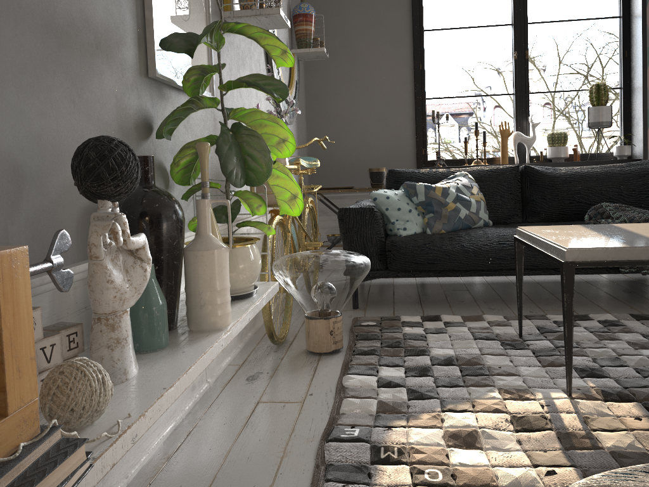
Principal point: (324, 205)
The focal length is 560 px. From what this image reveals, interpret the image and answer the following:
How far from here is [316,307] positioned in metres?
2.36

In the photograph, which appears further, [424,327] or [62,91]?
[424,327]

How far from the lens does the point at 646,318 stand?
2.70 meters

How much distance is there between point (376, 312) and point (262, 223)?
1409mm

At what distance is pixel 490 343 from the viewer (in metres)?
2.42

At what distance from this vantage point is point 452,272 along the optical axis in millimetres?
3082

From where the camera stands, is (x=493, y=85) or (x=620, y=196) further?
(x=493, y=85)

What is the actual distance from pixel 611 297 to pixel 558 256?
1.66 meters

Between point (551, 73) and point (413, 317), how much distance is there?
34.8m

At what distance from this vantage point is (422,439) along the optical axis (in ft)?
5.15

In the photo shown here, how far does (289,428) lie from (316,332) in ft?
2.28

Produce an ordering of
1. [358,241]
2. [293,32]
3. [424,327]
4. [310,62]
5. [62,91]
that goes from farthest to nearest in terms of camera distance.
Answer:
[310,62]
[293,32]
[358,241]
[424,327]
[62,91]

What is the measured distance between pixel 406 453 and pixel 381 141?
3493 mm

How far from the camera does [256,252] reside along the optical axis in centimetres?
180

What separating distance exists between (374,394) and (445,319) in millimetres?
995

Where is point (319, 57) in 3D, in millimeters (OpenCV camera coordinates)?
(-37, -1152, 4374)

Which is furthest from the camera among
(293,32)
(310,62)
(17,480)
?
(310,62)

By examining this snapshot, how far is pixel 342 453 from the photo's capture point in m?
1.51

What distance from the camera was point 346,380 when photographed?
6.71ft

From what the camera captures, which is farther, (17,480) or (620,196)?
(620,196)

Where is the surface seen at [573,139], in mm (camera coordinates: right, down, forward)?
(15129, -3961, 34015)

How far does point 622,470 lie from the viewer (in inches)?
31.7

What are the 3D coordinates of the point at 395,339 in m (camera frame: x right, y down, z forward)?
(0.32, 0.60, 2.50)
